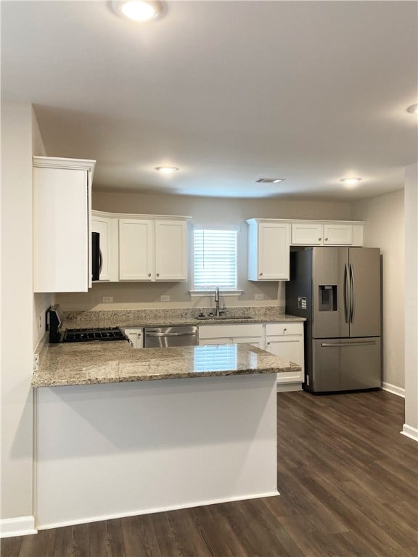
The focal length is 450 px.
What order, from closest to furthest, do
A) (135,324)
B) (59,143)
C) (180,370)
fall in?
(180,370) → (59,143) → (135,324)

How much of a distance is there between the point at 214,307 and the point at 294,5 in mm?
4706

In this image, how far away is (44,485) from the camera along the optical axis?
2701 mm

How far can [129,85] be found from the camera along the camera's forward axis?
244 centimetres

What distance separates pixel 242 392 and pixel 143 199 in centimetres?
354

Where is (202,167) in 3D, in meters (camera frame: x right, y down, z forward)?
(-0.07, -1.05, 4.30)

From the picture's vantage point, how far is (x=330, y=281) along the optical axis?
5.68 metres

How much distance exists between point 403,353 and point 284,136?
3448mm

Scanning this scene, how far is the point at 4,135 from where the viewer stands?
8.59 ft

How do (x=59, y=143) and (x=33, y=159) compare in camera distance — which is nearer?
(x=33, y=159)

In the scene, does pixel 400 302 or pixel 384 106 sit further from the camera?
pixel 400 302

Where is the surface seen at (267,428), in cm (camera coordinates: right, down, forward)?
(39, 101, 306)

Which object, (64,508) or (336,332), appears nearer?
(64,508)

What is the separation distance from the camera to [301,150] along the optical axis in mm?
3746

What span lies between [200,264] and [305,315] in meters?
1.55

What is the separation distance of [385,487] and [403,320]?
108 inches

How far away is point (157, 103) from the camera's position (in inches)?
106

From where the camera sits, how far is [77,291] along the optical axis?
9.29 ft

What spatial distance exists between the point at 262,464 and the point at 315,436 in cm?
128

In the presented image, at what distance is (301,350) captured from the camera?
19.1 feet

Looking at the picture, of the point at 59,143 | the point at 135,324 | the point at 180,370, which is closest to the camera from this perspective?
the point at 180,370

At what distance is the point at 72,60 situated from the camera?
2.14 metres

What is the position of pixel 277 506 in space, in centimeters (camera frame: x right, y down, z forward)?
(44, 147, 292)
